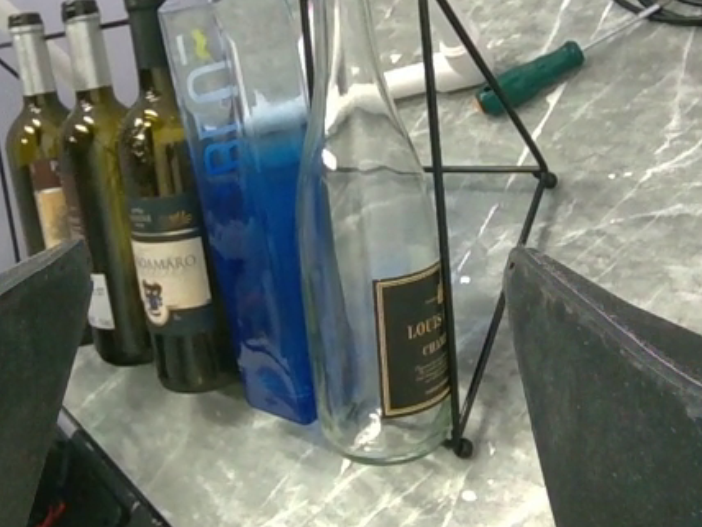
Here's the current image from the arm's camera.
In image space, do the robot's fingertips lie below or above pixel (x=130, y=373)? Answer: above
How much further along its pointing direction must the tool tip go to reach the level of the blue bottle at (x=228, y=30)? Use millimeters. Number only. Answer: 254
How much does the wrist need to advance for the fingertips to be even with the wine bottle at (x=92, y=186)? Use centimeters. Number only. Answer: 26.3
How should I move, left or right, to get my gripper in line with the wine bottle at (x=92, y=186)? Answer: left
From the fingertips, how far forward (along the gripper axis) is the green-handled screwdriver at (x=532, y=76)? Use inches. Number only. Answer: 12.9
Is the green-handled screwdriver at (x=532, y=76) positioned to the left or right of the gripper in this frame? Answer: right
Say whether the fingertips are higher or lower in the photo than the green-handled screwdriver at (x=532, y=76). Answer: lower
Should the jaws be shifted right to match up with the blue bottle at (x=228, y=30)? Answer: no
